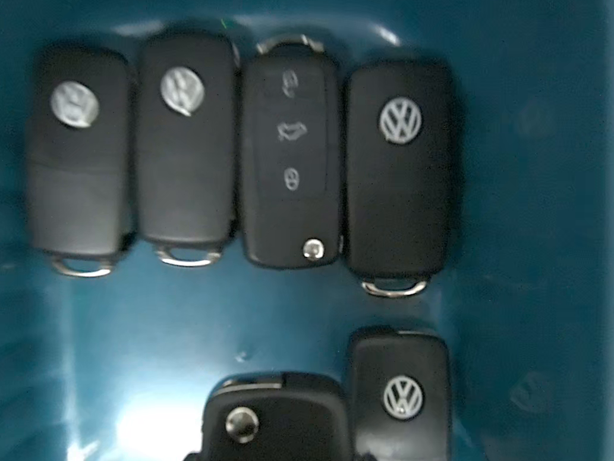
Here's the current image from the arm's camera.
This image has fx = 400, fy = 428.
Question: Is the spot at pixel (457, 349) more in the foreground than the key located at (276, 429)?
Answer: No.

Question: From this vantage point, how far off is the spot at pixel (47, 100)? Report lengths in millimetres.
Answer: Roughly 112 mm.

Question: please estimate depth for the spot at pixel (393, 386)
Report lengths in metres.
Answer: Roughly 0.118 m.

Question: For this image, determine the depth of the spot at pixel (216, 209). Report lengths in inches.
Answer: Roughly 4.5 in.

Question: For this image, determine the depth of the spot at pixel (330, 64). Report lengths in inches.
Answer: Roughly 4.4 in.

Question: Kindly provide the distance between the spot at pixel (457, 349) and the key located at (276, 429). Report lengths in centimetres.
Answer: Roughly 7.3 cm.

